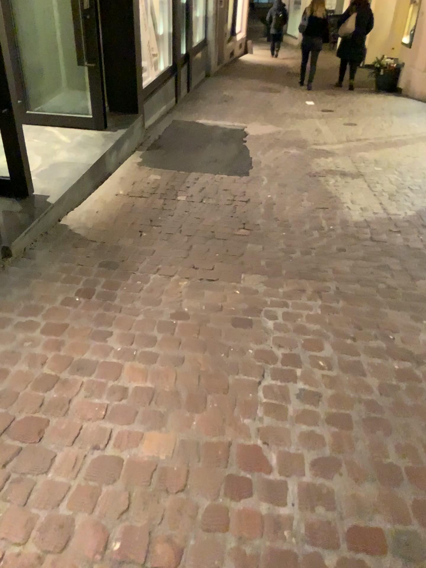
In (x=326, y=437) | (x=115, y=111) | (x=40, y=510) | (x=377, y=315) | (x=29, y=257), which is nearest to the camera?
(x=40, y=510)

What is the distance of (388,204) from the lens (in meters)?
3.61

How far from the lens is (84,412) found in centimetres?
157

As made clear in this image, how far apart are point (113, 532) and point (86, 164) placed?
112 inches

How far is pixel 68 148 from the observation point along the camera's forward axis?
380 cm

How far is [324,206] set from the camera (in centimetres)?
348

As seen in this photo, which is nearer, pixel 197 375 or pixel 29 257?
pixel 197 375

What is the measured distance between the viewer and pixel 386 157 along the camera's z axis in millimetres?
4719

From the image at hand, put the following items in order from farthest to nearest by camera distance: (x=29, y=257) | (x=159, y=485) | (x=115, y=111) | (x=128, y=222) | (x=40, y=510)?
(x=115, y=111) > (x=128, y=222) > (x=29, y=257) > (x=159, y=485) > (x=40, y=510)

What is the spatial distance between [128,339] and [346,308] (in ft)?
3.48

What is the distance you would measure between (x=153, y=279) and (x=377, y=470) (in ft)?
4.50

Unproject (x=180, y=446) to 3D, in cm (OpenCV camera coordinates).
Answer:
(-10, 54, 149)

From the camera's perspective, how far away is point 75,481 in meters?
1.35

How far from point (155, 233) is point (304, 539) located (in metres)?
1.99

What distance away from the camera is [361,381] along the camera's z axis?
1824mm

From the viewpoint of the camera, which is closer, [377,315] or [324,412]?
[324,412]

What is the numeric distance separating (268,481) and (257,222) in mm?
2008

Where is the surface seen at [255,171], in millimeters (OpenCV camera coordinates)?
(377, -937, 4094)

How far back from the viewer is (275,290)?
238 centimetres

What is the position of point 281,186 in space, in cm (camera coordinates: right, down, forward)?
(57, -74, 379)

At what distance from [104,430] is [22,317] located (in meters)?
0.76

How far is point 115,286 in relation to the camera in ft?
7.54

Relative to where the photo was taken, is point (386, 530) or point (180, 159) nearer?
point (386, 530)
